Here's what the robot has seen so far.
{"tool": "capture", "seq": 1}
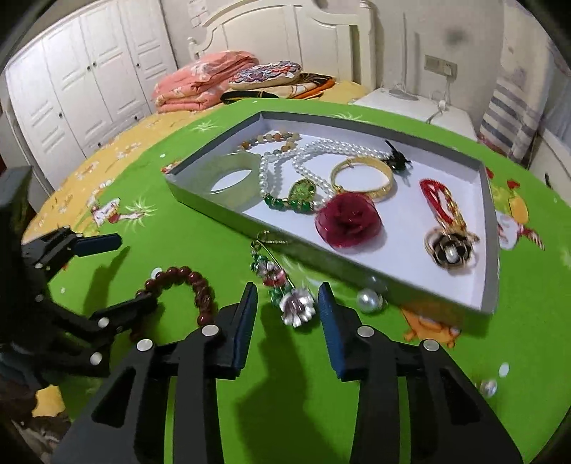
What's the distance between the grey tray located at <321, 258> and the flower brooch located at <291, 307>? Just about 0.034m.
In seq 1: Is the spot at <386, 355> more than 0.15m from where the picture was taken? No.
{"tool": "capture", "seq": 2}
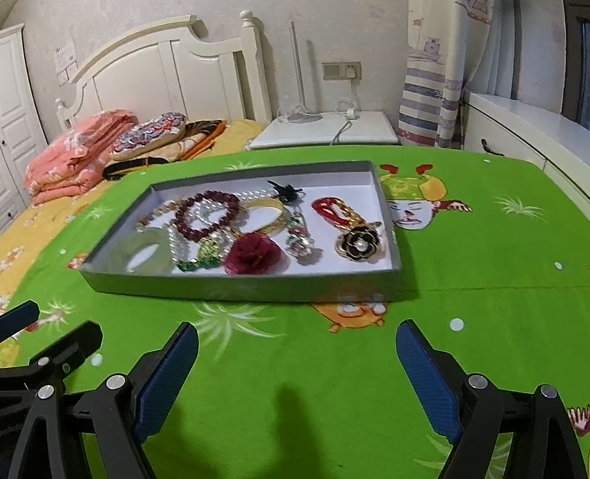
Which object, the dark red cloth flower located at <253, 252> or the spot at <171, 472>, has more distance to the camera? I think the dark red cloth flower located at <253, 252>.
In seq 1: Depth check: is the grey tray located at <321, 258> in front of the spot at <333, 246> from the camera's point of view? Yes.
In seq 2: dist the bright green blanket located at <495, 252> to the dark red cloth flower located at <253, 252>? The distance is about 0.216m.
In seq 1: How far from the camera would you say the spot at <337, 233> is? Somewhere near 0.148m.
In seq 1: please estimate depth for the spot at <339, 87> The spot at <339, 87> sits about 0.903m away.
